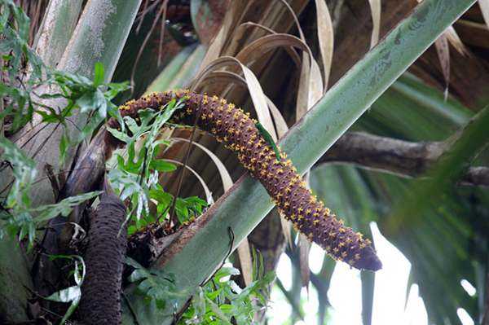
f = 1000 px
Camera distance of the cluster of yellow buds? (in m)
2.18
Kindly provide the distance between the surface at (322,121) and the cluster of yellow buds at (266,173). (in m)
0.20
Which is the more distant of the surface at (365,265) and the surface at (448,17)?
surface at (448,17)
